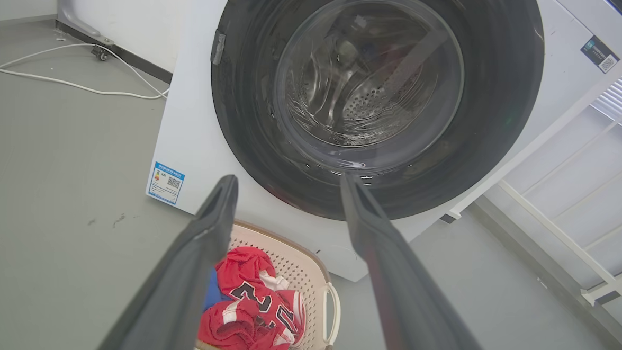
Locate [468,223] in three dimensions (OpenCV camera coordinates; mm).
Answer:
(887, 276, 1500)

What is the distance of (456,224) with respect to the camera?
1422mm

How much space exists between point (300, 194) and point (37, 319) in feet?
1.602

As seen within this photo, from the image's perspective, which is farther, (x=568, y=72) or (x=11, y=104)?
(x=11, y=104)

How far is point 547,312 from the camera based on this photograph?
124.8cm

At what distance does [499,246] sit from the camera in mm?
1495

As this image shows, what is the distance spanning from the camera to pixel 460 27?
1.150 feet

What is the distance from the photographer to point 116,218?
56.8cm

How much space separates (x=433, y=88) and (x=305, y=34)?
0.231 m

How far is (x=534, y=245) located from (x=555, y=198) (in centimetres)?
32.5

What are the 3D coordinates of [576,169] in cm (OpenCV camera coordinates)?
(143.7, -3.0, 139.4)

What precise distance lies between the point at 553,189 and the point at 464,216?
0.536 meters

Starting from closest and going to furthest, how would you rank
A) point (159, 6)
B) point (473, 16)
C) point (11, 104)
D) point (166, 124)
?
point (473, 16) → point (166, 124) → point (11, 104) → point (159, 6)

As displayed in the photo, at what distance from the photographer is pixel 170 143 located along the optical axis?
0.515 metres

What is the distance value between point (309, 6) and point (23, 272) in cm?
65.9

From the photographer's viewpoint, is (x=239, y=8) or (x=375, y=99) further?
(x=375, y=99)

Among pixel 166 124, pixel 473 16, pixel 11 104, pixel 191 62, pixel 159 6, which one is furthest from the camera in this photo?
pixel 159 6

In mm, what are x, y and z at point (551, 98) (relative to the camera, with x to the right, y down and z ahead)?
(387, -123, 412)

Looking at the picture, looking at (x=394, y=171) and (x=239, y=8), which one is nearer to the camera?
(x=239, y=8)

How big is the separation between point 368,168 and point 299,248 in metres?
0.230

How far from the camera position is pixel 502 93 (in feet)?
1.250

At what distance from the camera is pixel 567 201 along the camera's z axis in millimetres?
1467

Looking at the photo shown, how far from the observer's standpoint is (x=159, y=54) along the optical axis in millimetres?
980
